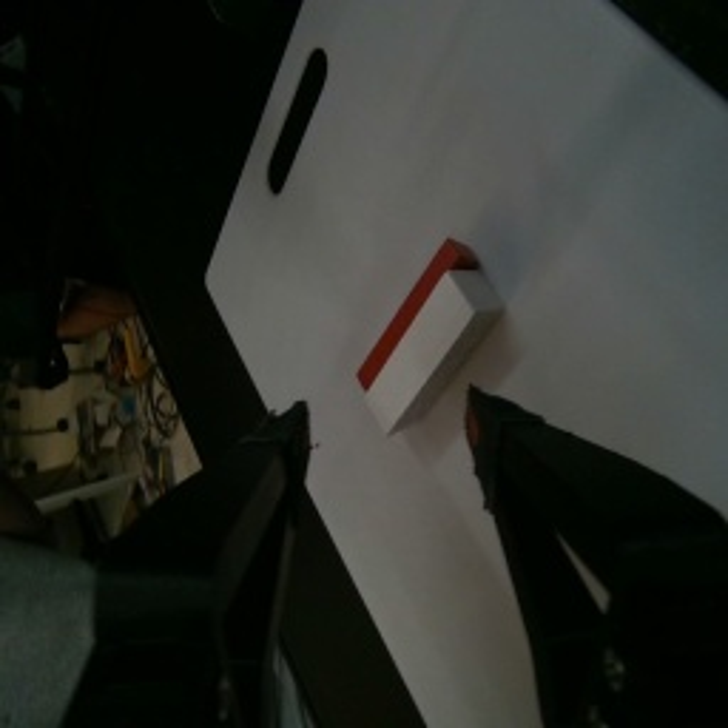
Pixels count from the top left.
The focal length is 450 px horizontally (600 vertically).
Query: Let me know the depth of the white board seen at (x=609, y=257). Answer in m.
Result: Around 0.192 m.
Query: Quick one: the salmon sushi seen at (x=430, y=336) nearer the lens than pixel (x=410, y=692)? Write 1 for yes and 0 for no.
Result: 1
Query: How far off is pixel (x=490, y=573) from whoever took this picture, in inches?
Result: Around 9.4 in.
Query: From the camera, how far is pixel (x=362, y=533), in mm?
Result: Around 292 mm.
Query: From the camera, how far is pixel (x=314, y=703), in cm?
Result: Around 33.1 cm.
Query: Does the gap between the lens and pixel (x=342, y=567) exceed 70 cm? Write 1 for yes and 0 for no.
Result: 0
